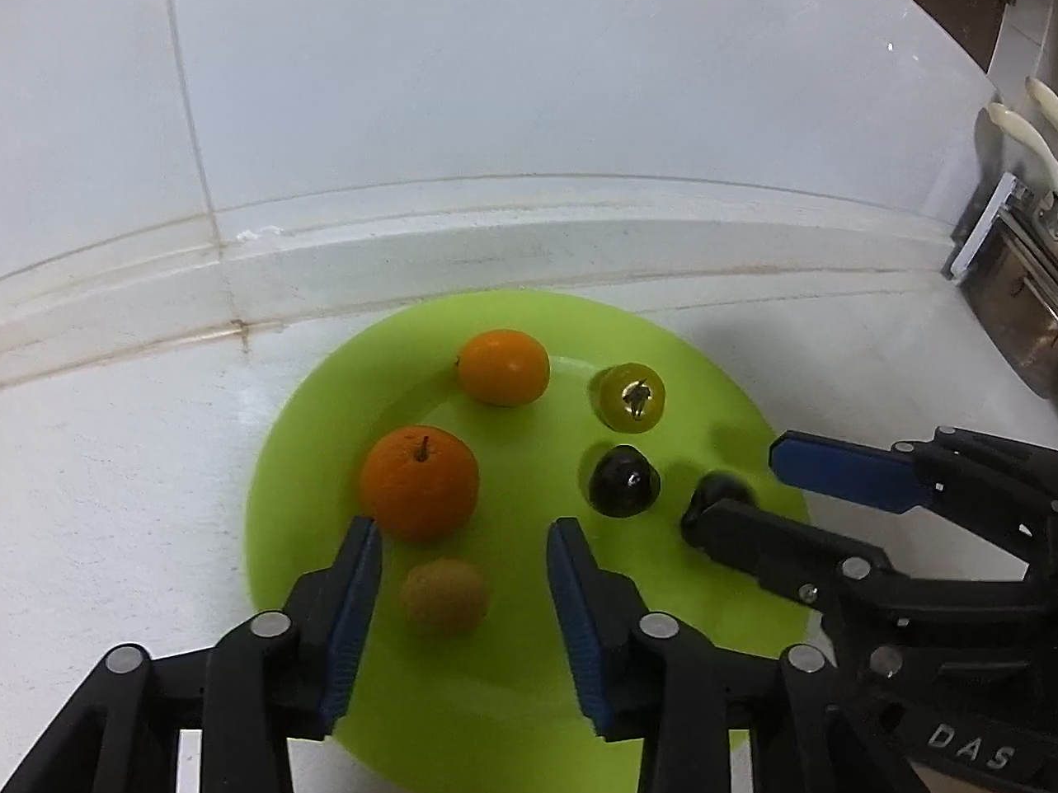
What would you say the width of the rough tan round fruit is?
About 2.8 centimeters
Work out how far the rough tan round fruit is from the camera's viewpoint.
About 14.6 centimeters
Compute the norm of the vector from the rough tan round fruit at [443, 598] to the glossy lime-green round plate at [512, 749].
About 5.3 centimeters
